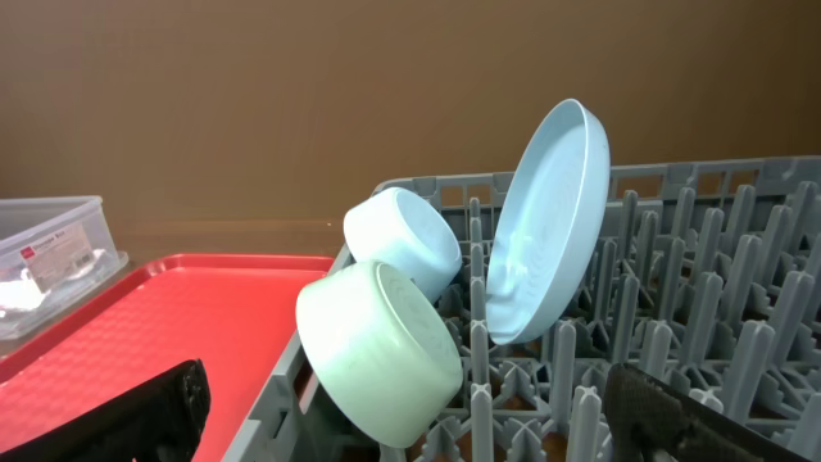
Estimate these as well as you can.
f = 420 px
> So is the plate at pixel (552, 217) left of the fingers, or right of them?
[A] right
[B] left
[A] right
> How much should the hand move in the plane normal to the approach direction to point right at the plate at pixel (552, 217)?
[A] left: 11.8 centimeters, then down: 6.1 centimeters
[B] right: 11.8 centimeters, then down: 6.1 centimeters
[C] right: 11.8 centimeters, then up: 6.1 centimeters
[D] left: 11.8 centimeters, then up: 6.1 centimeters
[B] right: 11.8 centimeters, then down: 6.1 centimeters
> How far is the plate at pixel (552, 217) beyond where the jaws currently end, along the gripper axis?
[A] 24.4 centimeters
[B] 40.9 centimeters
[A] 24.4 centimeters
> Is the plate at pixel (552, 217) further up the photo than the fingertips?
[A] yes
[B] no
[A] yes
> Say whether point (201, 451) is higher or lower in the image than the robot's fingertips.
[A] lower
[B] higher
[A] lower
